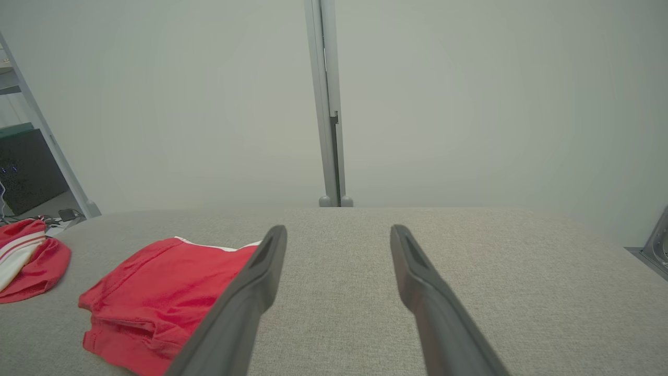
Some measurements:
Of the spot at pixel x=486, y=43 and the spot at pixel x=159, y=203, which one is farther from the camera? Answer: the spot at pixel x=159, y=203
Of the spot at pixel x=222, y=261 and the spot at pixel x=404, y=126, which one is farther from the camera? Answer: the spot at pixel x=404, y=126
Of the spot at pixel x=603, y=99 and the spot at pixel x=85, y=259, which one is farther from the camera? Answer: the spot at pixel x=603, y=99
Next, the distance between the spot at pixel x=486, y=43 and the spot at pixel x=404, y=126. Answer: 25.9 cm
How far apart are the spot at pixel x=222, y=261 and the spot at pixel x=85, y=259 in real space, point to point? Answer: 29.8 cm
